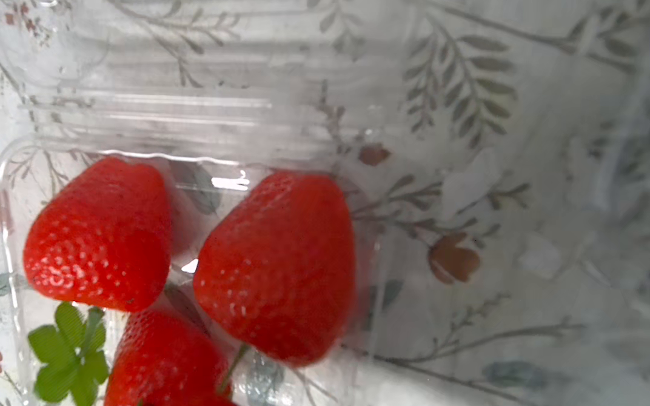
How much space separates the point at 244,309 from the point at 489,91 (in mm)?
73

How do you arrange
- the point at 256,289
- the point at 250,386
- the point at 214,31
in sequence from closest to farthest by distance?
the point at 256,289 < the point at 214,31 < the point at 250,386

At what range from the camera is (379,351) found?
12.5cm

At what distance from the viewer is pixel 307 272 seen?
0.297 feet

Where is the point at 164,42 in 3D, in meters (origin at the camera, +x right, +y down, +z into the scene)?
(-0.045, -0.042, 0.109)

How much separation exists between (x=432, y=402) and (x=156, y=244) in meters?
0.089

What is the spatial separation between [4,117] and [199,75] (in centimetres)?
7.3

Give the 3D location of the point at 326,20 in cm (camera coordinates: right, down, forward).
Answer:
(-0.1, -4.2, 10.6)

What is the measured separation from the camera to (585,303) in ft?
0.387

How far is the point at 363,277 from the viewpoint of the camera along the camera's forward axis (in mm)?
121

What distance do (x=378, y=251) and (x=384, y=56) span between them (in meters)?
0.047

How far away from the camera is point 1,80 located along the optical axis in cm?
11.4

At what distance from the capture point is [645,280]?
0.379 ft

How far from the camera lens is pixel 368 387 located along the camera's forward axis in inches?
5.06

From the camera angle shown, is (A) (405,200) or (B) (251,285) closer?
(B) (251,285)

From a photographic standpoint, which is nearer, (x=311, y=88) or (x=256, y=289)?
(x=256, y=289)

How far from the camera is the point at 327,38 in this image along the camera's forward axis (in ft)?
0.351

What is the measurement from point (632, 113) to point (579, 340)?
0.167ft

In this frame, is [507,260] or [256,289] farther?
[507,260]

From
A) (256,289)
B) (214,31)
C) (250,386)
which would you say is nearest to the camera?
(256,289)

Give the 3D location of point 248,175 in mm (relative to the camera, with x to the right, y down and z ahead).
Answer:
(-22, -7, 116)

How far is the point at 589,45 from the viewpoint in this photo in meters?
0.105

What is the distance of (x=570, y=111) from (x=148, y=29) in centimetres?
10.5
